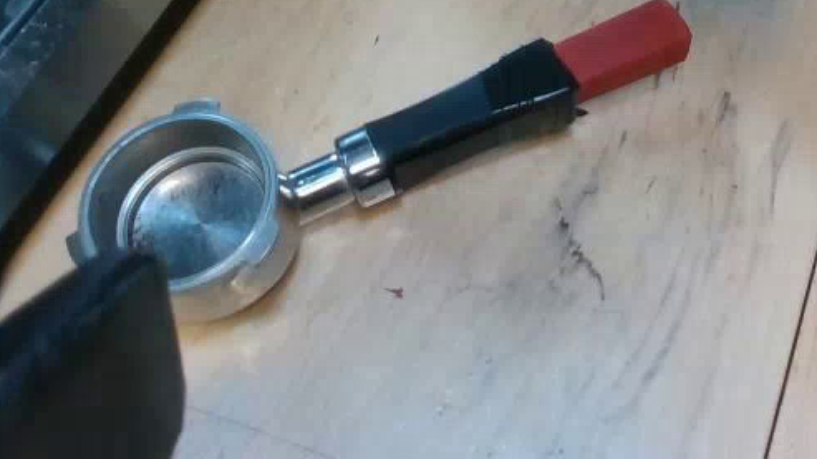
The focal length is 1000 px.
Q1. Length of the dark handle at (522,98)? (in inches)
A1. 2.8 inches.

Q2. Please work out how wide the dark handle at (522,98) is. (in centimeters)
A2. 2.4 centimeters

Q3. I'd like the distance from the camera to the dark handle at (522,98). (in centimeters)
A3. About 33.6 centimeters.

